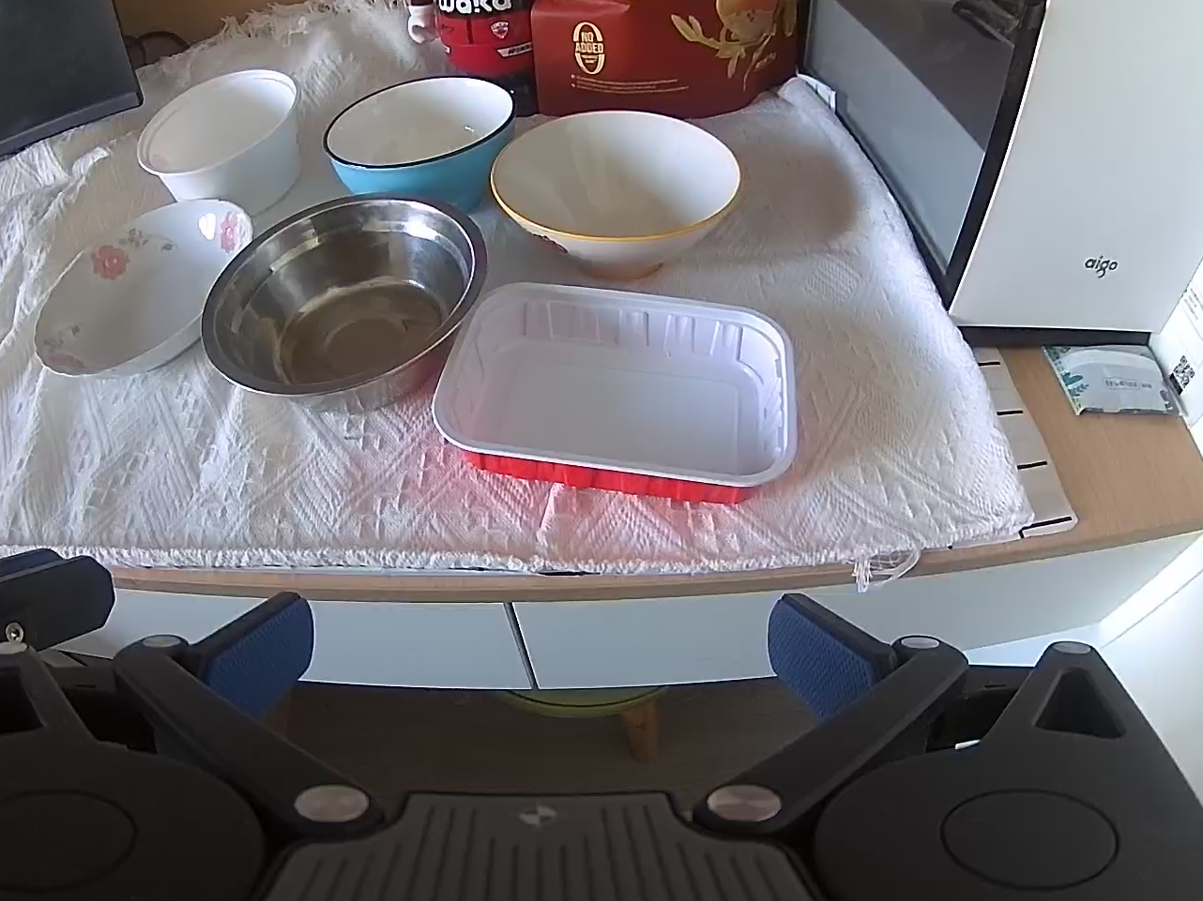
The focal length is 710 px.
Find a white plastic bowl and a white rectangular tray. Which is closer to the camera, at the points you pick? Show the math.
White plastic bowl: pixel (225, 141), depth ≈ 55.8 cm
White rectangular tray: pixel (621, 382), depth ≈ 38.7 cm
Compare the depths: 38.7 < 55.8
Closer: white rectangular tray
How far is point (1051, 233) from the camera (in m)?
0.310
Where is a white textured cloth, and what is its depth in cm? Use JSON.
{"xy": [146, 492], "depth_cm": 37.6}
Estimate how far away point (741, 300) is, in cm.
42.3
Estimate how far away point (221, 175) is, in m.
0.480
